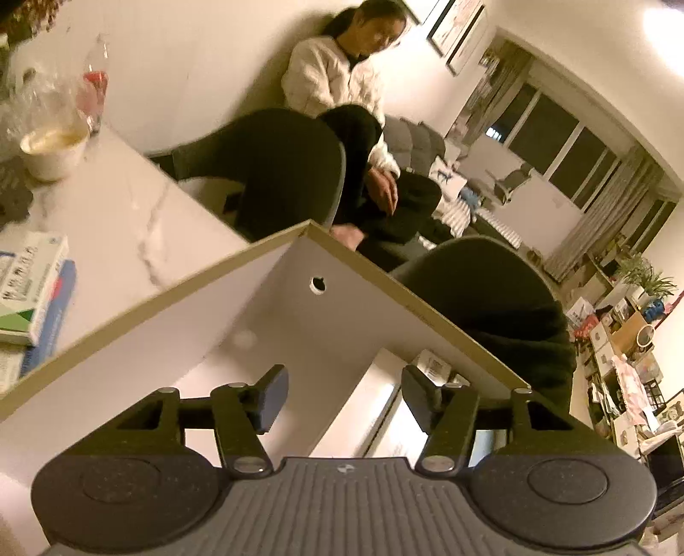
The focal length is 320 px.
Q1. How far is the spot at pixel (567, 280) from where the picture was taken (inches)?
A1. 143.4 inches

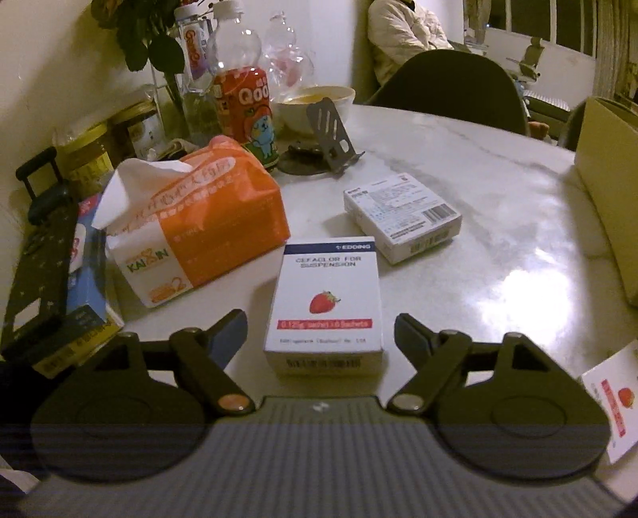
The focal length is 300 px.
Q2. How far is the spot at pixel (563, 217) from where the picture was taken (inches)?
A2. 8.9 inches

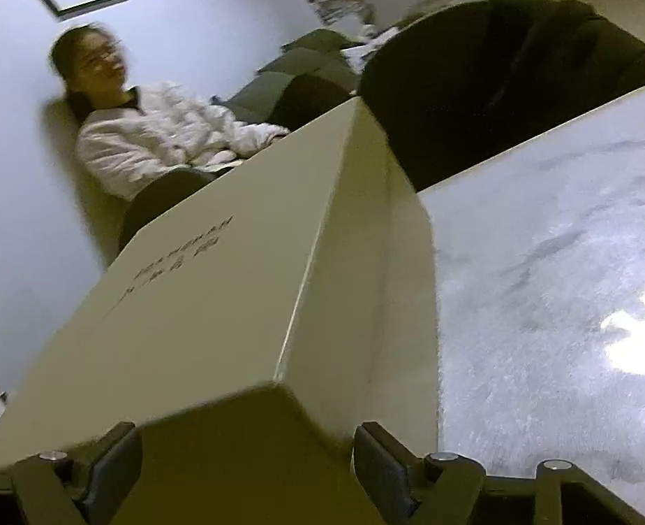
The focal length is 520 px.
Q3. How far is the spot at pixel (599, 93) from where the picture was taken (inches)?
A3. 23.3 inches

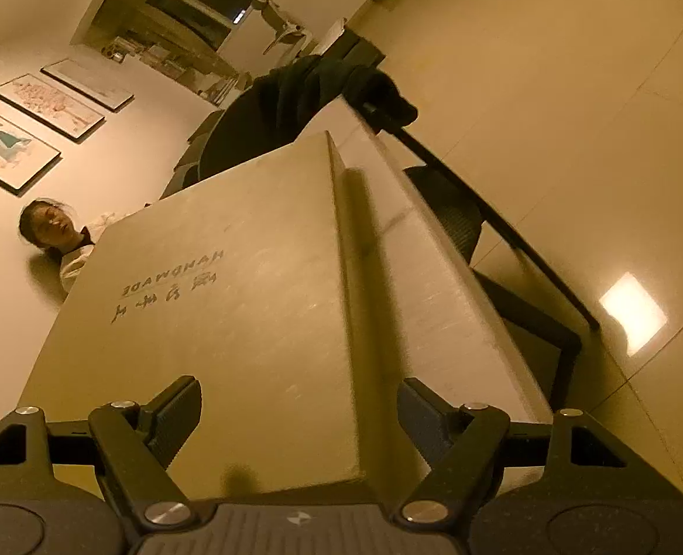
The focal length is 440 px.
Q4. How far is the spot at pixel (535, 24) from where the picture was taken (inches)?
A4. 61.8 inches

